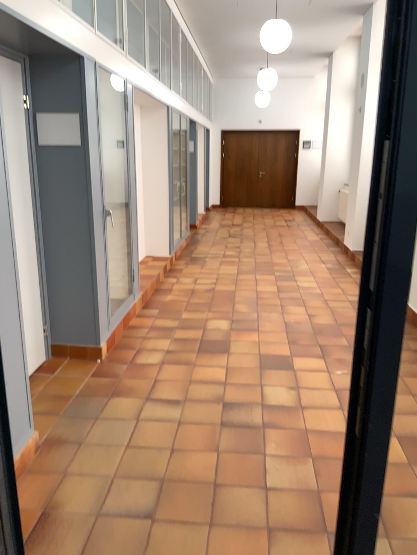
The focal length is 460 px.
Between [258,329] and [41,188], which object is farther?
[258,329]

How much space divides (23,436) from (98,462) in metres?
0.84

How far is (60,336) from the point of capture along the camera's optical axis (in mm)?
3584

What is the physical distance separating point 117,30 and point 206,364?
10.4 feet

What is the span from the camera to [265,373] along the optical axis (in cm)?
340

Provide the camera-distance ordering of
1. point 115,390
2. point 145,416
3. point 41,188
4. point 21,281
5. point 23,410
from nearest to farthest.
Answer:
point 23,410 → point 21,281 → point 145,416 → point 115,390 → point 41,188

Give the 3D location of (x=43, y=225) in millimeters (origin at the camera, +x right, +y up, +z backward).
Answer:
(-1202, 337, -3398)

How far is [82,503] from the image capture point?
211cm

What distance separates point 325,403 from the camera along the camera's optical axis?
9.80 feet

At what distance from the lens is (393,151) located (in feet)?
3.08

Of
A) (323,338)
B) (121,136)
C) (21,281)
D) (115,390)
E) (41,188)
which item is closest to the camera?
(21,281)

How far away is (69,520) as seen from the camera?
79.1 inches

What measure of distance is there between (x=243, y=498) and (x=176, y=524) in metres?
0.34

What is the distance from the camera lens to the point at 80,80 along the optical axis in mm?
3088

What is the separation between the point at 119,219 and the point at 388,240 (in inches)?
145

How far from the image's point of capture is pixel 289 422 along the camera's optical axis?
277 cm

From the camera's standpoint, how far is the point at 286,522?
2.02m

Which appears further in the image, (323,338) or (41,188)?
(323,338)

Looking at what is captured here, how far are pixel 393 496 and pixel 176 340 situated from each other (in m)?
2.17

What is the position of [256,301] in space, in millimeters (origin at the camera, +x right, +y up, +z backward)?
(523, -323, -4992)

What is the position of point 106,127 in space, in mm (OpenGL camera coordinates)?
(-870, 1236, -3992)

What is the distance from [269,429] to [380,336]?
6.09 feet

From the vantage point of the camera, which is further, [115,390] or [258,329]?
[258,329]
